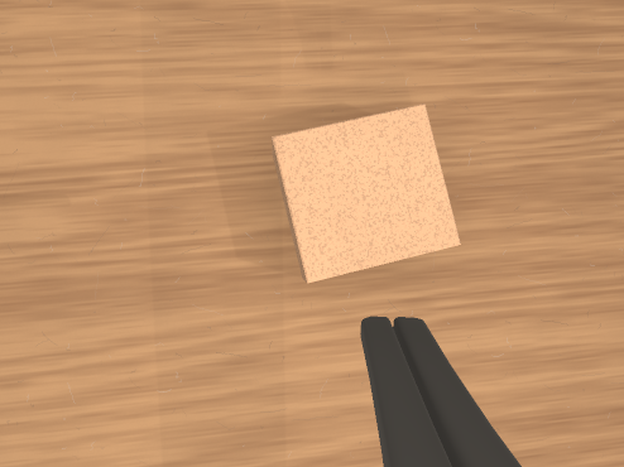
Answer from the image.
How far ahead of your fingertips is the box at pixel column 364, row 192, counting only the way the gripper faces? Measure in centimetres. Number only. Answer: 10.6
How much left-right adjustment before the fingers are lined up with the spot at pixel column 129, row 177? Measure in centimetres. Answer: 11.8 to the left
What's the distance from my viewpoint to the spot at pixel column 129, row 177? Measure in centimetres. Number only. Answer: 21.5
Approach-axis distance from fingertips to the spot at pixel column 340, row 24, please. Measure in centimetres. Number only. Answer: 17.4
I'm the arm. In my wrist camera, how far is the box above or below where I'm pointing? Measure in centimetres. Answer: 1.0 up
